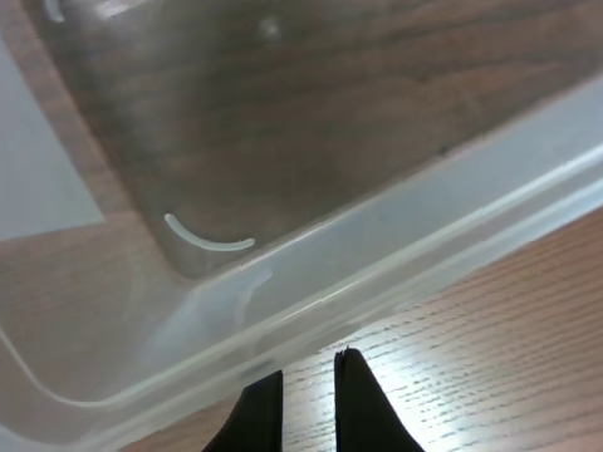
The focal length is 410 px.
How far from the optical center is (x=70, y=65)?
0.564 ft

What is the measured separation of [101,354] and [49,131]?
95 mm

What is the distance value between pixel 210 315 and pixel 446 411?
0.373ft

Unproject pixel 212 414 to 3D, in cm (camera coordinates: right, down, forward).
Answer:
(-3.8, 8.2, 17.9)

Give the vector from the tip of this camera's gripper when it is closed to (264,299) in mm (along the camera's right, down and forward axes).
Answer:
(-20, -3, 80)

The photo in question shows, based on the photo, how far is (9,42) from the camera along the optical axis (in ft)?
0.556

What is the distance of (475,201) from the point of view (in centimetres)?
17.1

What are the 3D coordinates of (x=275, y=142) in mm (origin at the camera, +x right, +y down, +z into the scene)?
(-10, -35, 173)

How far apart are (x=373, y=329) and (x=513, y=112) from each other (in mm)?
111

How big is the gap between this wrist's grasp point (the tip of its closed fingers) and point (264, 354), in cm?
8.7

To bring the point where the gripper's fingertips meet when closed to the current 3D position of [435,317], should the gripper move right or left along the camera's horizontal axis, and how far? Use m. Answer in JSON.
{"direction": "right", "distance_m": 0.055}

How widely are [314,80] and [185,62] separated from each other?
0.054 metres

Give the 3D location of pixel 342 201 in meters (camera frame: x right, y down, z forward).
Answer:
(0.018, -0.010, 0.174)

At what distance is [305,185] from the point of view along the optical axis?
17.4 centimetres

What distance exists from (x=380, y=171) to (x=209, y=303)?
9.1 centimetres

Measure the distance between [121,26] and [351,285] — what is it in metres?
0.144

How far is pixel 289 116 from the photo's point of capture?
0.172 metres

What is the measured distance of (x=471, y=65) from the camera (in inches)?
6.61

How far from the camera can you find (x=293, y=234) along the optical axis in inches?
6.86

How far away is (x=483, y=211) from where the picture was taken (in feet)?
0.562

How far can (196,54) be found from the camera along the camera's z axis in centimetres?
17.1

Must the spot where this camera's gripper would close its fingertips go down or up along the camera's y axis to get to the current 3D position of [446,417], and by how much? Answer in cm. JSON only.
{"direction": "down", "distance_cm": 5.3}
